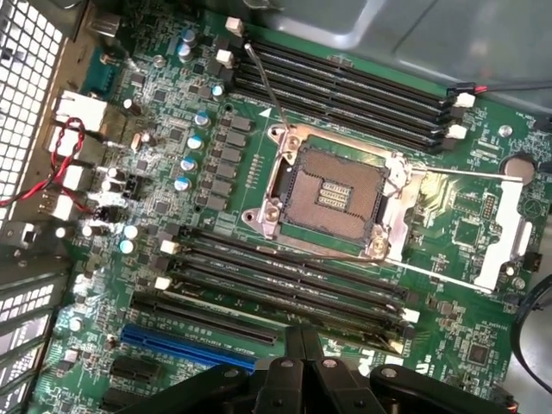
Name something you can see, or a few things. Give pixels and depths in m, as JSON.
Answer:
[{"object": "open processor socket", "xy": [331, 193], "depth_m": 0.217}]

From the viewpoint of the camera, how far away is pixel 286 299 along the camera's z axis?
0.209 meters

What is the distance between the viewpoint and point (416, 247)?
0.722 feet

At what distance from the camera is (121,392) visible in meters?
0.205

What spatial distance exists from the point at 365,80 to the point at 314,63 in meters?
0.034

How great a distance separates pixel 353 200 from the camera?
0.709 feet

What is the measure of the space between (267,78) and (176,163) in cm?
7.8

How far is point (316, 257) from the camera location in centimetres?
21.4

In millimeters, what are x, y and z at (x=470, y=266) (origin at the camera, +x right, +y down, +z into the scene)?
(128, 36, 221)

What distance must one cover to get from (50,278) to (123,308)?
0.145 ft

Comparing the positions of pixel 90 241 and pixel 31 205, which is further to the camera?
pixel 90 241

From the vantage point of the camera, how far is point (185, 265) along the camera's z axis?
0.670 ft

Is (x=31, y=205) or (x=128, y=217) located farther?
(x=128, y=217)

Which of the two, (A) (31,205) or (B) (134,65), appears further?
(B) (134,65)

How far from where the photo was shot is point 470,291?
22.1 centimetres

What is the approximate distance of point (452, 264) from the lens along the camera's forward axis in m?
0.220

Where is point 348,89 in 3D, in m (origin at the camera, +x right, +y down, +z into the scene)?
(0.047, -0.077, 0.214)
